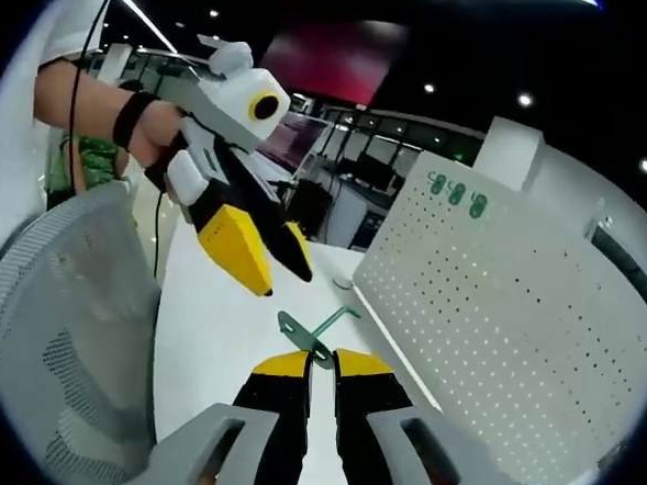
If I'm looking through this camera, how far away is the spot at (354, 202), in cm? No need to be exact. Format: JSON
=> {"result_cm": 248}
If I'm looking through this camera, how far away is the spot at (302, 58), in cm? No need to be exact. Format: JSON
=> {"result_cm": 63}
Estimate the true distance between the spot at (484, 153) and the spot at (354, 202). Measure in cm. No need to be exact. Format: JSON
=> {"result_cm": 178}
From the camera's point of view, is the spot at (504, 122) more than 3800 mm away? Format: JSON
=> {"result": false}
